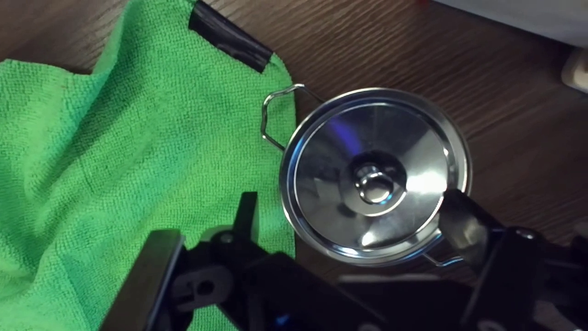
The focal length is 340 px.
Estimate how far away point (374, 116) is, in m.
0.18
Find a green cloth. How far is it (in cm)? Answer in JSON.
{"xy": [135, 152], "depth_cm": 20.8}
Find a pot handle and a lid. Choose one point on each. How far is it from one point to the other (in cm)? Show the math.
Pot handle: at (299, 86), depth ~ 17.9 cm
Lid: at (376, 156), depth ~ 18.8 cm
Gap across the image ~ 5.7 cm
Depth gap = 18.8 - 17.9 = 0.9 cm
Total distance = sqrt(gap across the image**2 + depth gap**2) = sqrt(5.7**2 + 0.9**2) = 5.8 cm
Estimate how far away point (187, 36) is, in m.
0.19
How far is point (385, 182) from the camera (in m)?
0.19
